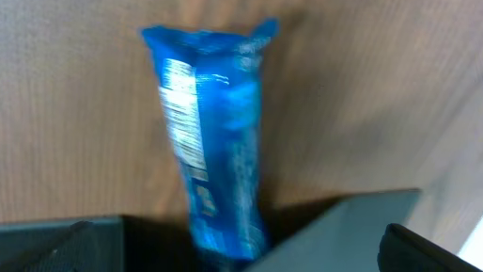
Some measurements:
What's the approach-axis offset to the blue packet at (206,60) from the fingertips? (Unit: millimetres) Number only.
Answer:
51
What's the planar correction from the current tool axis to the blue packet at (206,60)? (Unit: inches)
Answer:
left 0.4; up 1.7
